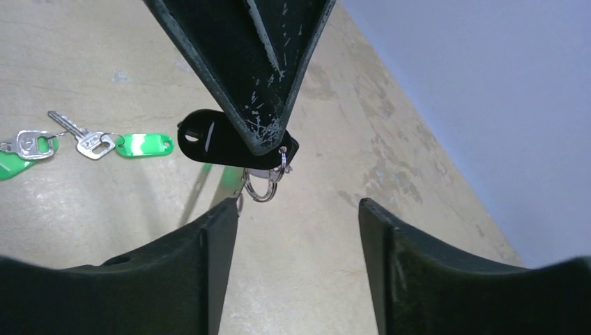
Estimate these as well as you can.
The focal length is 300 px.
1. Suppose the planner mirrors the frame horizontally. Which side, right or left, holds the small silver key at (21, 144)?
right
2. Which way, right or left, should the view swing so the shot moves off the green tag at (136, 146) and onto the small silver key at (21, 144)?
left
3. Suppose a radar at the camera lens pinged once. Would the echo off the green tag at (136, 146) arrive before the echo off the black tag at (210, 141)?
no
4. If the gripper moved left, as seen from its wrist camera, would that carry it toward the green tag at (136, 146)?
yes
